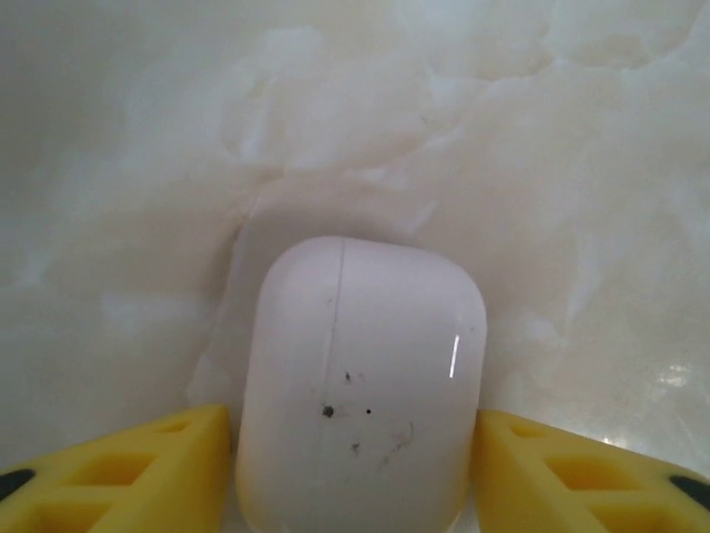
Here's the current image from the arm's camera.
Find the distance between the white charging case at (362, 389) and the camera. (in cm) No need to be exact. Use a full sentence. In camera coordinates, the white charging case at (362, 389) has a depth of 7 centimeters.
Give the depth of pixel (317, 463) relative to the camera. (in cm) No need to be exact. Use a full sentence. The range from the camera to pixel (317, 463) is 7 centimeters.
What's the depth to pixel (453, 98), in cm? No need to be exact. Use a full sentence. From the viewpoint of this photo, pixel (453, 98) is 10 centimeters away.
